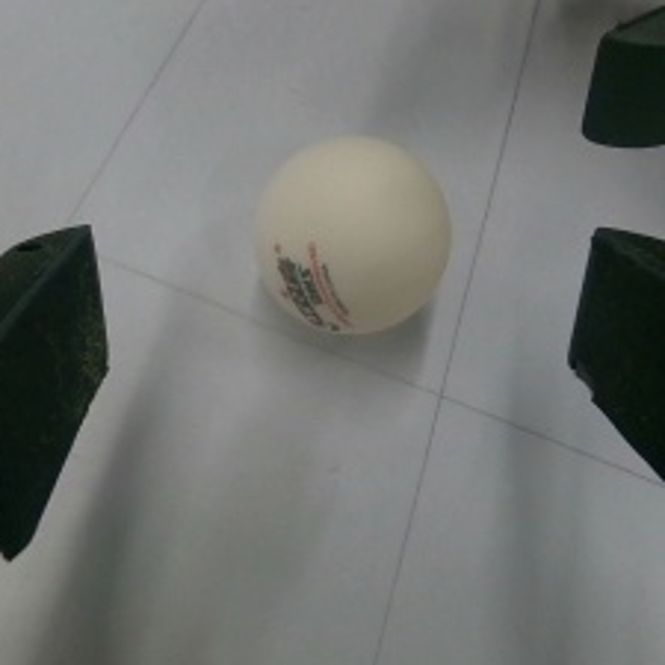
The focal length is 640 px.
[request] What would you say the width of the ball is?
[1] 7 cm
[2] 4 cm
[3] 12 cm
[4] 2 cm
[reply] [2] 4 cm
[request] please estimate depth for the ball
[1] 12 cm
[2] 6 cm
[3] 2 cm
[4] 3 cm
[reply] [1] 12 cm
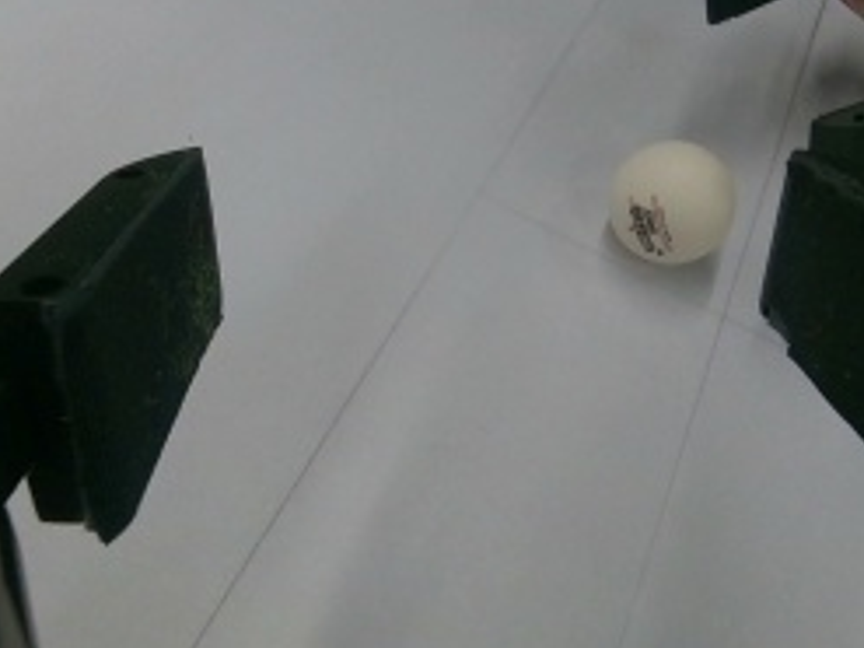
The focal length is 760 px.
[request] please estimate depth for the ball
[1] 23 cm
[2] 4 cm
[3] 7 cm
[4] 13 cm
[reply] [1] 23 cm
